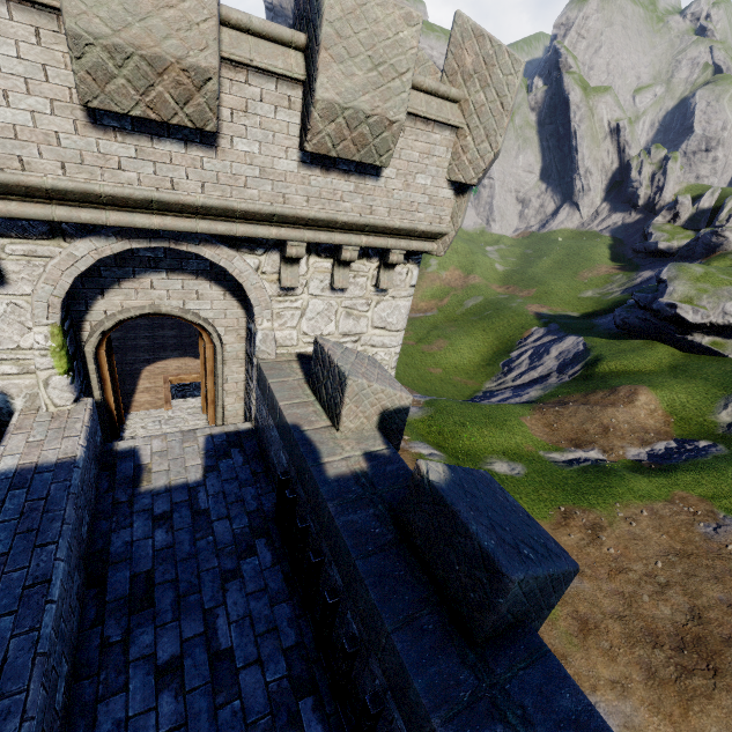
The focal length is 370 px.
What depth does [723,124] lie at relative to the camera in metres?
77.3

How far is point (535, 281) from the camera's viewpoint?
6386cm

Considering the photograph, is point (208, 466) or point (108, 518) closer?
point (108, 518)

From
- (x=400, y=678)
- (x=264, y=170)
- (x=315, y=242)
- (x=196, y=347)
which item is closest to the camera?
(x=400, y=678)

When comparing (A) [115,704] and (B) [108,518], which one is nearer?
(A) [115,704]

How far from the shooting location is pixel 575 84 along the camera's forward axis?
77.1 meters

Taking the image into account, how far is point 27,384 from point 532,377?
42.4m

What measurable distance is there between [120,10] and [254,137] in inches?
67.1

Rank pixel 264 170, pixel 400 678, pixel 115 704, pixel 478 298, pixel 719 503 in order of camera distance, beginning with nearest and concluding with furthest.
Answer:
1. pixel 400 678
2. pixel 115 704
3. pixel 264 170
4. pixel 719 503
5. pixel 478 298

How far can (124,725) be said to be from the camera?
3.68 m

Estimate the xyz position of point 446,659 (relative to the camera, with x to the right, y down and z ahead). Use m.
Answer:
(0.68, 2.47, 3.13)

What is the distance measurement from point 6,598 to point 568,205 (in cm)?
9533

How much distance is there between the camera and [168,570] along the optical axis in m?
5.03

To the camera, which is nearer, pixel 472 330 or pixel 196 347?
pixel 196 347

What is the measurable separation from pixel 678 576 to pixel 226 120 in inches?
946

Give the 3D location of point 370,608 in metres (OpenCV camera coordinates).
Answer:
(0.04, 2.31, 3.53)

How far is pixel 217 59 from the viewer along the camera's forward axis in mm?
4060

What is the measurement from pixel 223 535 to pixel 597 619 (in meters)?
17.8

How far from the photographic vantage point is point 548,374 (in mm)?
39889

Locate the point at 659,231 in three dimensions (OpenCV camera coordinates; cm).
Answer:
(4815, -2203, 6036)

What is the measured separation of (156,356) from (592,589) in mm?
20414

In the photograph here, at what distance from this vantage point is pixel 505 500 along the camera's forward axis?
4048mm

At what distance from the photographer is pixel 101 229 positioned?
5.14 meters
